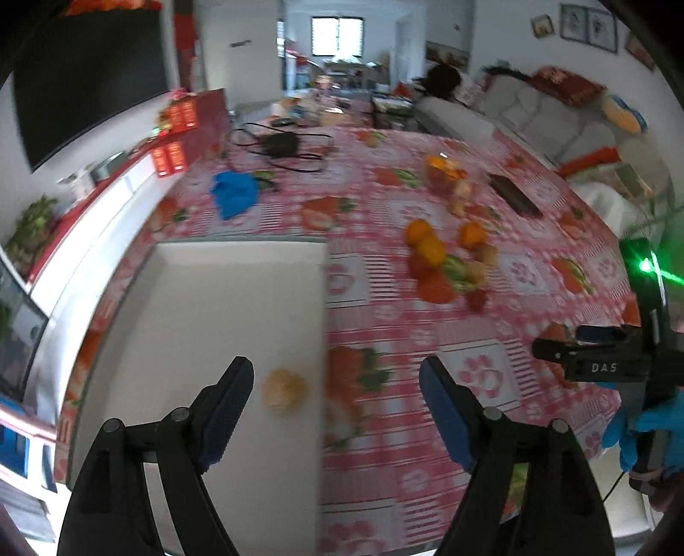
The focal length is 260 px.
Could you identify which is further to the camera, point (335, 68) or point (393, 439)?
point (335, 68)

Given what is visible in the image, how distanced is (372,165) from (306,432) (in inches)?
17.97

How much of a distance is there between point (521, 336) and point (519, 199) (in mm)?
343

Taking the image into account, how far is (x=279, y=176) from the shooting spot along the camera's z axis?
0.421 metres

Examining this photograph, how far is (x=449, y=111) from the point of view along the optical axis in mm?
1634

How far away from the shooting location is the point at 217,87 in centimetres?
311.8

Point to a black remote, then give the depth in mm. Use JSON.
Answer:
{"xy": [515, 194], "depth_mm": 421}

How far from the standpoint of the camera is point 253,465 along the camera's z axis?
150mm

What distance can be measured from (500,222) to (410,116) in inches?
29.07

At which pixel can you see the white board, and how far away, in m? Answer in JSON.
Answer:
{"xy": [214, 298], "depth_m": 0.247}

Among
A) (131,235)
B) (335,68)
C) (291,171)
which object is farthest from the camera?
(335,68)

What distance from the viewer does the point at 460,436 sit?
65mm

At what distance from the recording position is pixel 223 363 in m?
0.202

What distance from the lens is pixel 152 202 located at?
1447 millimetres

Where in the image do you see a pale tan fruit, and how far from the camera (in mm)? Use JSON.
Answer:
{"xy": [284, 391], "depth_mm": 167}

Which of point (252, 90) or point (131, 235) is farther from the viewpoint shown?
point (252, 90)

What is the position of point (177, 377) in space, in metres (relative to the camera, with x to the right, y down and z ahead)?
(-0.136, 0.074, 0.189)

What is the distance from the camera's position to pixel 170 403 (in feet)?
0.567

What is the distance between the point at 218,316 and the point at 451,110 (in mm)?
2314

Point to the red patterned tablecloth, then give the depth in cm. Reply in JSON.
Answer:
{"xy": [428, 343], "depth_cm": 22.3}

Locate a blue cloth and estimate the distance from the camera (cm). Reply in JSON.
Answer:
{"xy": [235, 194], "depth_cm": 36.1}

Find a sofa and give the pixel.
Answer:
(556, 110)

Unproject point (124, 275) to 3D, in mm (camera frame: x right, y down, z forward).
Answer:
(-250, -19, 238)
